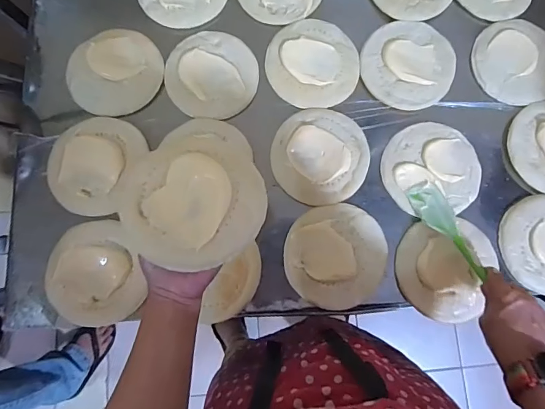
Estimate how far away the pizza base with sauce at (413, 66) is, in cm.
67.6
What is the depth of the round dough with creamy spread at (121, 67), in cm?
64.1
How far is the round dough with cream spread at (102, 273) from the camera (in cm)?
58.5
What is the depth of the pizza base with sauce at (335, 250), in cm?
60.2
